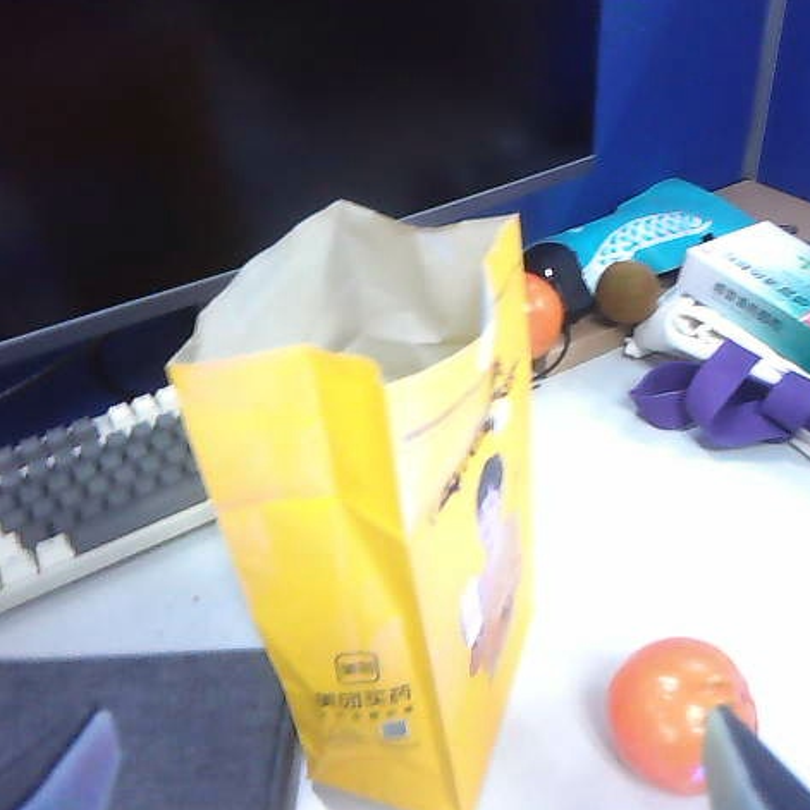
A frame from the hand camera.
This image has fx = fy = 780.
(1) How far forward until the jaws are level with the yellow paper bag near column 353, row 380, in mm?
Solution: 170 mm.
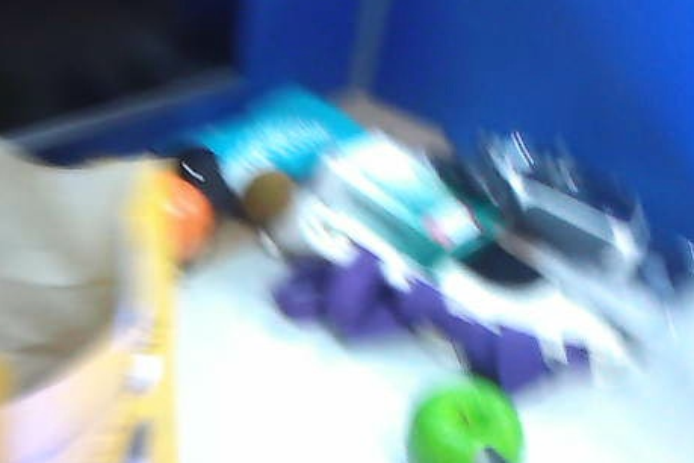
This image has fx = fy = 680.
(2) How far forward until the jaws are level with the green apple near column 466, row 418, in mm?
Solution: 263 mm.
